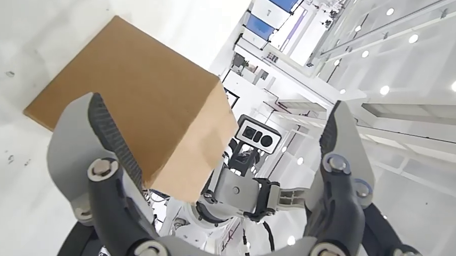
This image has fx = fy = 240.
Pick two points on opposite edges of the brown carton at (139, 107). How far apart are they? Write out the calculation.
True span ≈ 12.6 cm
Opposite edges: (68, 64), (221, 156)
Apparent span = sqrt((221 - 68)^2 + (156 - 64)^2) = 179 px
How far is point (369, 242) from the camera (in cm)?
7.9
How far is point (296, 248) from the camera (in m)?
0.066
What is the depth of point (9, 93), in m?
0.111
